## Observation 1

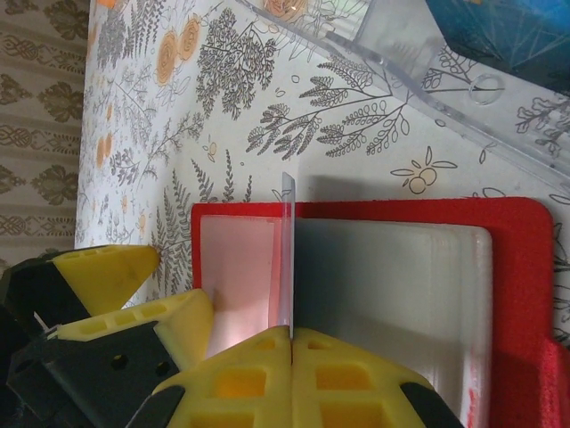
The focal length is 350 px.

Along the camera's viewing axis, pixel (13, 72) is 21 in out.
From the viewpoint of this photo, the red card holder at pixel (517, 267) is 3 in away.
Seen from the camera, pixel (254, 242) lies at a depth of 6 in.
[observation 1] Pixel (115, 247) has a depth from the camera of 10 in.
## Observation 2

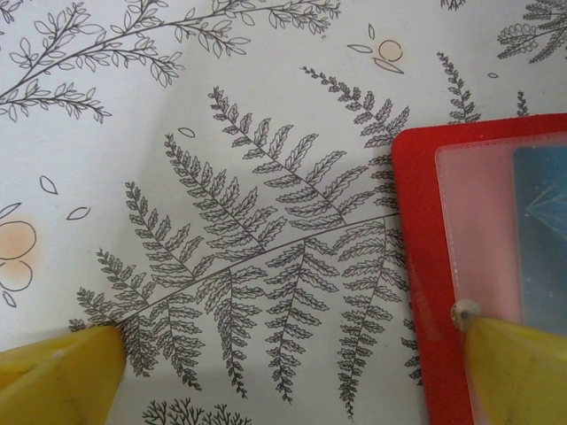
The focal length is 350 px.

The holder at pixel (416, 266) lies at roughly 4 in from the camera.
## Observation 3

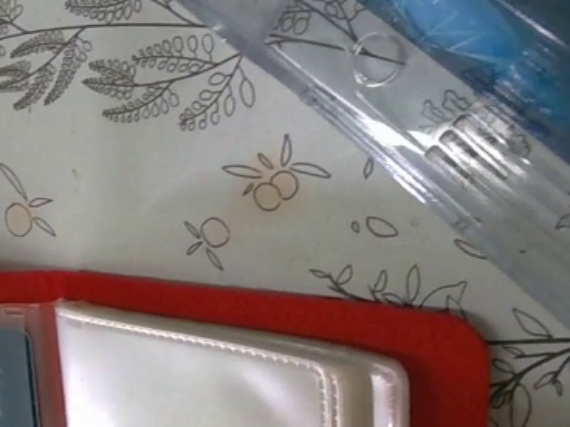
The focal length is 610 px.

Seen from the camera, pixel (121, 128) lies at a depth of 5 in.
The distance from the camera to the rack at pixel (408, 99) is 4 in.
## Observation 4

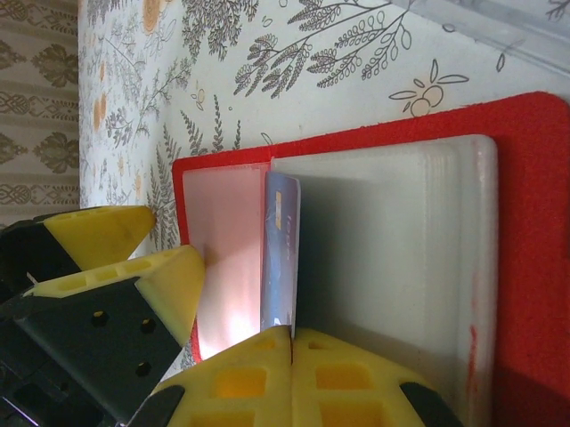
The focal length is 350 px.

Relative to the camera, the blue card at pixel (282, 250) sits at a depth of 4 in.
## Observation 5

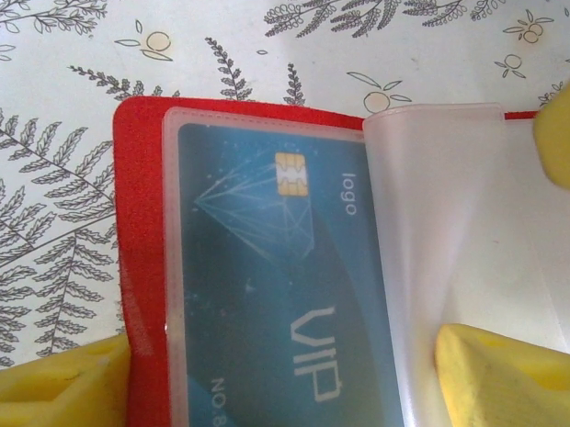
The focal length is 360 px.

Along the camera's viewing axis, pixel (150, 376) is 3 in out.
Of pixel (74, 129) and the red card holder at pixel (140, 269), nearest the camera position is the red card holder at pixel (140, 269).
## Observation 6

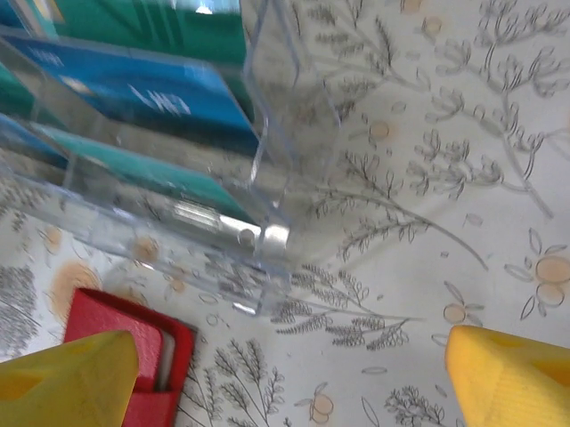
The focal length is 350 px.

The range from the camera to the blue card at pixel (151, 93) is 4 in.
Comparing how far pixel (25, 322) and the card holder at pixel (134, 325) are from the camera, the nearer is the card holder at pixel (134, 325).
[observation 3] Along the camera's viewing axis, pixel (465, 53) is 3 in out.
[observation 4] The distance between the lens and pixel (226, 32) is 6 in.
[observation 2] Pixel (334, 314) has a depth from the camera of 4 in.
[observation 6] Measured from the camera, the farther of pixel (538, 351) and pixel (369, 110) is pixel (369, 110).
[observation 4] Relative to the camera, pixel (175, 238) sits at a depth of 8 in.
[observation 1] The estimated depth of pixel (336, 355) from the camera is 3 in.
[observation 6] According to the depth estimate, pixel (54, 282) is 9 in from the camera.
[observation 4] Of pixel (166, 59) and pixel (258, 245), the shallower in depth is pixel (258, 245).
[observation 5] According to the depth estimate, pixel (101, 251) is 4 in from the camera.
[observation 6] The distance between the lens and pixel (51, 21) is 5 in.
